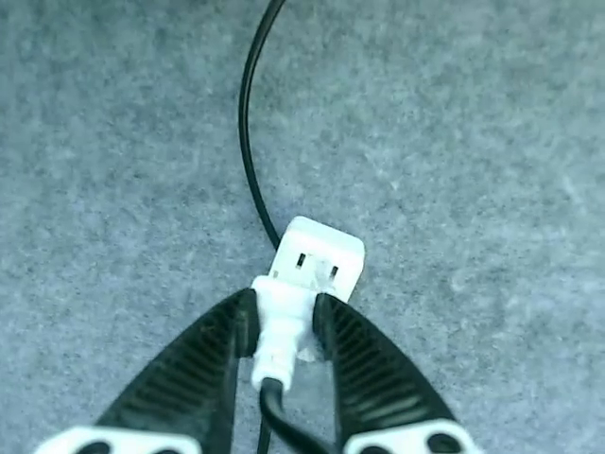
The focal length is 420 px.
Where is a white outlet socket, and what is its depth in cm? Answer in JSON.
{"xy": [320, 258], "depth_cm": 14.9}
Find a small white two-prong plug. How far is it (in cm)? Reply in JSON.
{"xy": [279, 331], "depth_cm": 12.1}
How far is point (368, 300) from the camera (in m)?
0.170
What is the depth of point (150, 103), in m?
0.165
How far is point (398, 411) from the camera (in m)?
0.084
